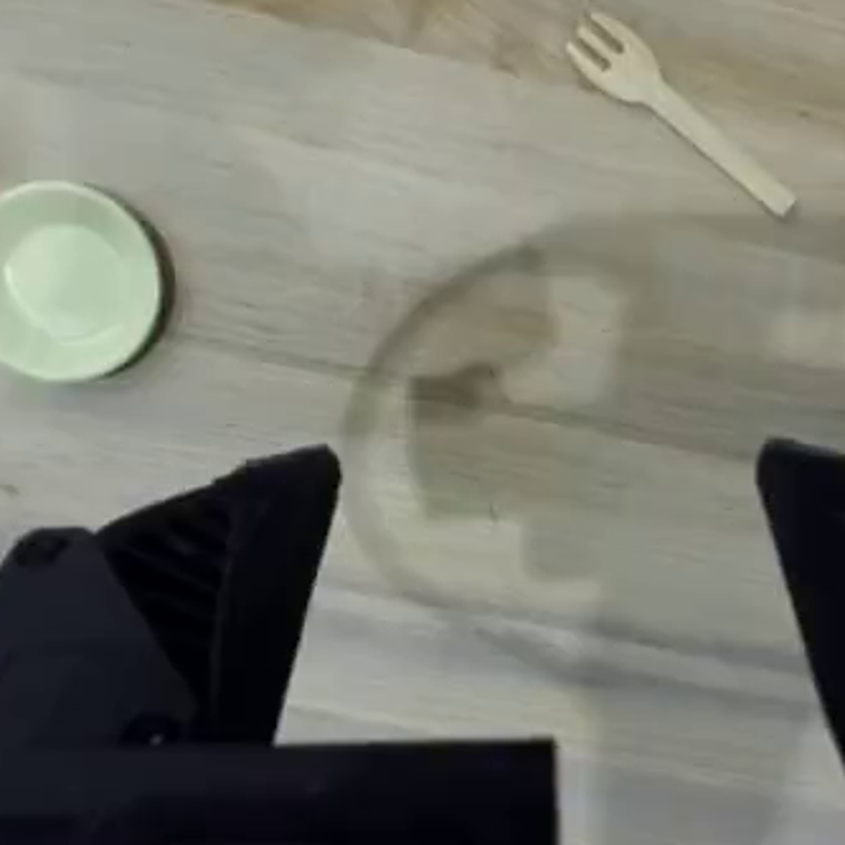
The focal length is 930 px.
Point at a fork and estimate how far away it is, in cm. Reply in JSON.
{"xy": [676, 110], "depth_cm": 37.8}
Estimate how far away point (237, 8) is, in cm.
37.1
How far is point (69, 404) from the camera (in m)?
0.39
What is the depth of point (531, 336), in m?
0.39
